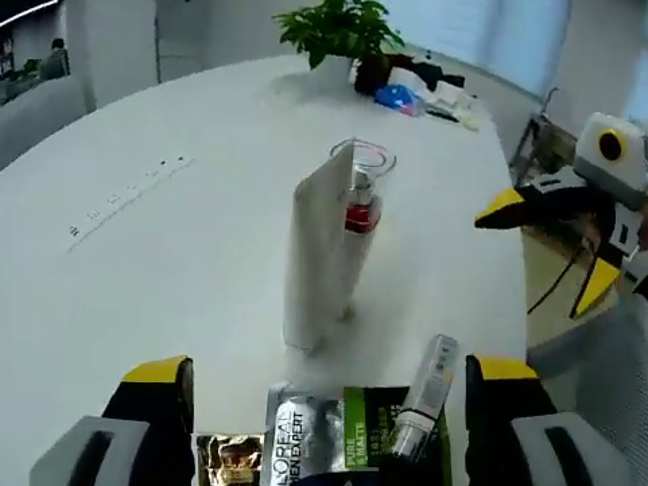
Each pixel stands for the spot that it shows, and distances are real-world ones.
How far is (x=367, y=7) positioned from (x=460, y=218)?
0.749 metres

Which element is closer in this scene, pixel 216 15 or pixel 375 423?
pixel 375 423

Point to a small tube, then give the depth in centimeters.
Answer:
(420,396), 19.3 centimeters

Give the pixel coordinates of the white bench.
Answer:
[63,311]

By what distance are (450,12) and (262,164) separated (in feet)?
6.561

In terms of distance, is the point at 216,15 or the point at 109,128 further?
the point at 216,15

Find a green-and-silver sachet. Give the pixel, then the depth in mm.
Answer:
(353, 440), 187 mm

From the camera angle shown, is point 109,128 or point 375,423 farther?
point 109,128

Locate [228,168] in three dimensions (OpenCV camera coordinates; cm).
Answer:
(-15.4, -12.0, 43.2)

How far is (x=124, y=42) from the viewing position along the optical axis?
1532 mm

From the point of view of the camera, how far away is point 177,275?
0.280 m

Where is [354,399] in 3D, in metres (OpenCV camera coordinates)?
(0.026, 0.132, 0.214)

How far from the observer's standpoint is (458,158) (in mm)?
594

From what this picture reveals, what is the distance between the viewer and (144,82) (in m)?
2.040

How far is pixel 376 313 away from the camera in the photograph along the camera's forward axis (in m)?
0.284

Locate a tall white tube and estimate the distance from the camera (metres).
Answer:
(318, 252), 0.137 metres

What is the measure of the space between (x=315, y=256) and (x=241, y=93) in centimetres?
77.3

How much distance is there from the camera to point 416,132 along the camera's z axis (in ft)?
2.185

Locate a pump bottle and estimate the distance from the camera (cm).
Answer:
(359, 198), 18.3 cm

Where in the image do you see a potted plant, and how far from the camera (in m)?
[340,24], 0.664 m

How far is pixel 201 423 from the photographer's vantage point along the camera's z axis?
181 millimetres

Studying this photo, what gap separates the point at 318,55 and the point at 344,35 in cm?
9.7

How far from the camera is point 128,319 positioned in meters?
0.231
